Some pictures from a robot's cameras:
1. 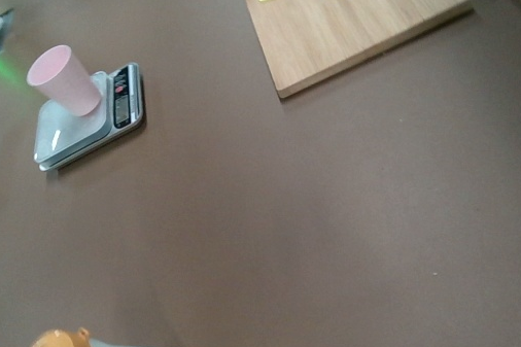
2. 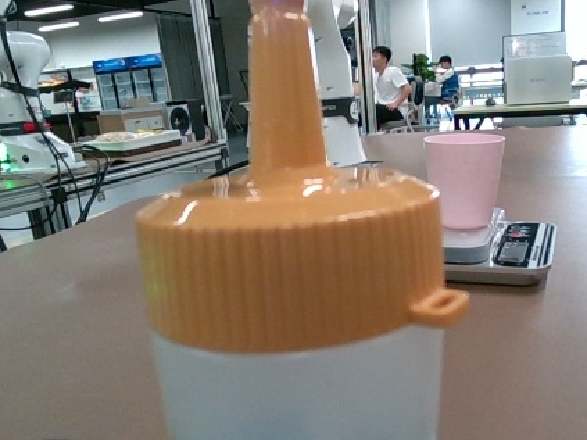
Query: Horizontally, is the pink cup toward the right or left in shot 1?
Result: left
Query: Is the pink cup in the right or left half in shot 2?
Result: right
